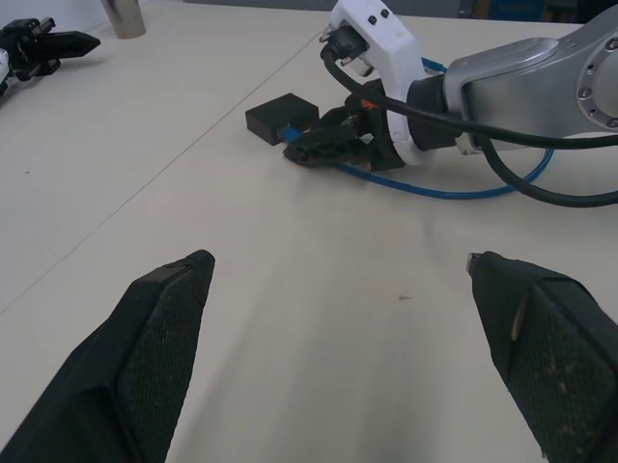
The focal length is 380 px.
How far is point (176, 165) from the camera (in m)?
0.330
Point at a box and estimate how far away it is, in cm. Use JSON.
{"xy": [282, 116], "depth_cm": 34.3}
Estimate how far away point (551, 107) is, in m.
0.199
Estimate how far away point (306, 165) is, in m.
0.309
